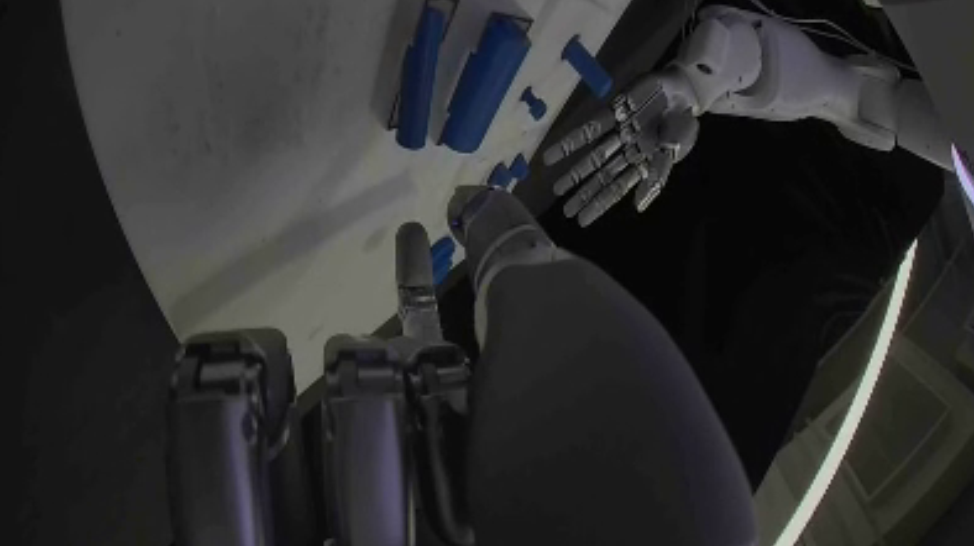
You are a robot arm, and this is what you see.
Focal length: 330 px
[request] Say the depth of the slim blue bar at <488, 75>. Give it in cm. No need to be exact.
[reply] 16 cm
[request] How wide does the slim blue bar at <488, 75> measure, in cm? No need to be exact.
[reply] 2 cm
